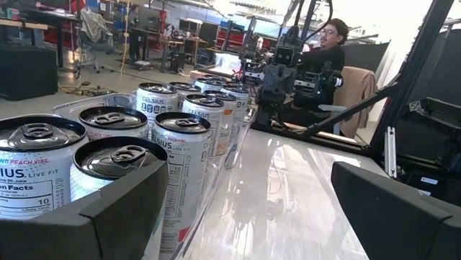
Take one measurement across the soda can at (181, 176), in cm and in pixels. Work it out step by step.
True size ~ 14.2 cm
Opposite edges: (181, 113), (181, 242)
Size in the image = 242 - 113 = 129 px
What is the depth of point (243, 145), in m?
0.616
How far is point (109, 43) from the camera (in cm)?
448.5
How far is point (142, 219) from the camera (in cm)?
8.3
